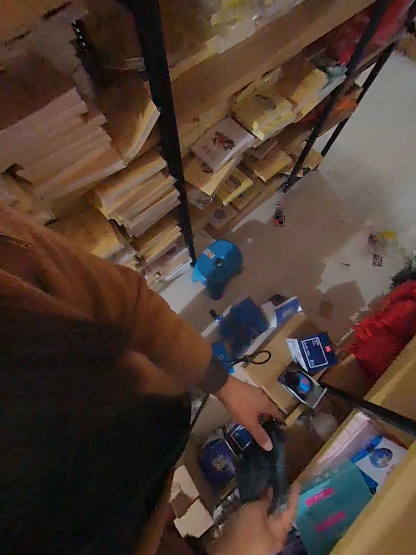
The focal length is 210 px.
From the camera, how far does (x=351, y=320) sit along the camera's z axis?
126.1 centimetres

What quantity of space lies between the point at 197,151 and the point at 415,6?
922 millimetres

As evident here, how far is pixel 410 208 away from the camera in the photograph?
1.360 metres

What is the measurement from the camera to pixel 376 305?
3.970 ft

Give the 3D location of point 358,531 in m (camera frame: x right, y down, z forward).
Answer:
(0.353, 0.596, 0.499)

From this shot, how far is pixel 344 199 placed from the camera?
1.551m

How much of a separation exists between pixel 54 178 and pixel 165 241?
1.476 feet

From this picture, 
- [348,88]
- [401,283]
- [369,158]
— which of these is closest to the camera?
[348,88]

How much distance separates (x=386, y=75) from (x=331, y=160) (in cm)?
45.2

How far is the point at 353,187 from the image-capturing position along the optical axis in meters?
1.504

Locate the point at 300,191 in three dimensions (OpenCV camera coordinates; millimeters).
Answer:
(710, -659, 1633)

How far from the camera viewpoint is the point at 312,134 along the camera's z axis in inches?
43.92

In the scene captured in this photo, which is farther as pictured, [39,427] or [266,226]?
[266,226]

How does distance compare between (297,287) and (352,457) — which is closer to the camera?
(352,457)

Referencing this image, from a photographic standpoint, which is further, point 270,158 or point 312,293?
point 312,293

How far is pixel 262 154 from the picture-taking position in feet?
3.310

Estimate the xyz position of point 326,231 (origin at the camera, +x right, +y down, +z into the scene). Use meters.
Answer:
(0.920, -0.356, 1.657)

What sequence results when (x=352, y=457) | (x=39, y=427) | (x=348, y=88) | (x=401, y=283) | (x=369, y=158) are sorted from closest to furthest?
(x=39, y=427) < (x=352, y=457) < (x=348, y=88) < (x=401, y=283) < (x=369, y=158)

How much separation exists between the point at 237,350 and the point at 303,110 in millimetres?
1115

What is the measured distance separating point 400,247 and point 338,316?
0.659 metres

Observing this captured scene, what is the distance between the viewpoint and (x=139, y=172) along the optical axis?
508 millimetres

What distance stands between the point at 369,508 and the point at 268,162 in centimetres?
123.8

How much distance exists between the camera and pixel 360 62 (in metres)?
0.852
